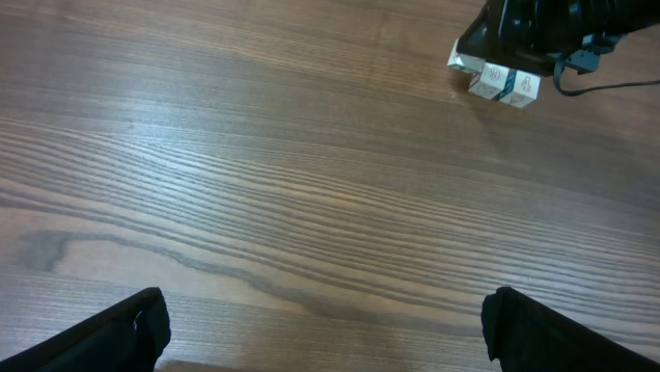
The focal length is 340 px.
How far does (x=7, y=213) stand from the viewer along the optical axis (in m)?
0.35

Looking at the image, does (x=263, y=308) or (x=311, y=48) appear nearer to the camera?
(x=263, y=308)

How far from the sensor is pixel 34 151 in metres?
0.36

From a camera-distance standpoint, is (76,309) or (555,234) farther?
(555,234)

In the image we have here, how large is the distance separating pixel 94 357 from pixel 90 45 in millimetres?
441

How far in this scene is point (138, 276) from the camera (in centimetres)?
35.0

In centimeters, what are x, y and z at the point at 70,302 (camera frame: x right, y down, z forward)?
(-26.5, 11.9, 34.0)

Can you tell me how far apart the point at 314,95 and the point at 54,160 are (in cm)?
29.5

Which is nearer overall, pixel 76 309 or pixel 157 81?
pixel 76 309

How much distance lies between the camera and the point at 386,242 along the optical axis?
14.79 inches

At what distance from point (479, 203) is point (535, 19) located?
7.97 inches

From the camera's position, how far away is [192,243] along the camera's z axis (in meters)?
0.36

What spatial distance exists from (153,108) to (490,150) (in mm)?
398

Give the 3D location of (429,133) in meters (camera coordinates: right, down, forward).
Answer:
(0.118, -0.063, 0.402)

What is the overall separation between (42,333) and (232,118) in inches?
11.38

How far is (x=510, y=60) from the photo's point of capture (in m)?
0.29

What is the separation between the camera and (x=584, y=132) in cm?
41.9

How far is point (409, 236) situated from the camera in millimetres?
379

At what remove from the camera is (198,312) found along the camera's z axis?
34.8 centimetres

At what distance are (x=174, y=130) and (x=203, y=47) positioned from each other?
107 millimetres

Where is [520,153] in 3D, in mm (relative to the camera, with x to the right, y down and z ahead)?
(232, -40, 407)
